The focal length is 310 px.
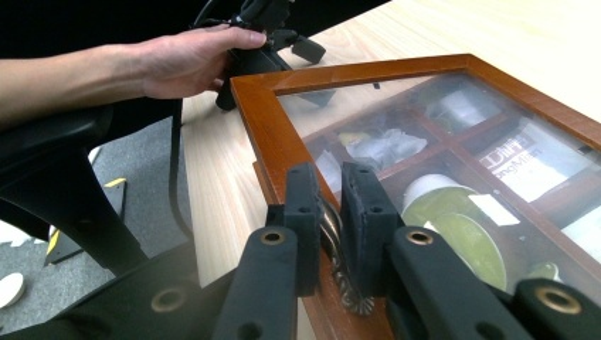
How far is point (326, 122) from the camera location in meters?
0.21

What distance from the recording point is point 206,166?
0.34 metres

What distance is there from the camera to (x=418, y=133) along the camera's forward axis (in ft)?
0.70

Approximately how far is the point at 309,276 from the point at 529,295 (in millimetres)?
48

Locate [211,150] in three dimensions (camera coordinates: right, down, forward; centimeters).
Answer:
(-10.2, -2.2, 35.8)

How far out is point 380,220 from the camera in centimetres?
7.8

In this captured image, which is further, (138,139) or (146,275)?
(138,139)

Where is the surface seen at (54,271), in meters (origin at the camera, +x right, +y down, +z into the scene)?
(-1.006, 0.418, 1.253)

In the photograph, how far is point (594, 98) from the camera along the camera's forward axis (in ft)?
0.85

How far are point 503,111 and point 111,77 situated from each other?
352 mm

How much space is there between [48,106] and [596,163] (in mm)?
465

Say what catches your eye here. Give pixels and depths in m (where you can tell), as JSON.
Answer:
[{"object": "metal clasp", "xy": [340, 272], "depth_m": 0.095}, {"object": "wooden box", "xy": [278, 133], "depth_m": 0.187}, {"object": "glass lid", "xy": [454, 163]}]

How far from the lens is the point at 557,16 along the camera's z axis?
1.119ft

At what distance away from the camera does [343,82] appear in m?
0.24

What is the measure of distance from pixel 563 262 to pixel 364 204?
0.389 ft

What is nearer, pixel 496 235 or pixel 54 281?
pixel 496 235

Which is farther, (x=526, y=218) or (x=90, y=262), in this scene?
(x=90, y=262)

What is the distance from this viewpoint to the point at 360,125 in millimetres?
214
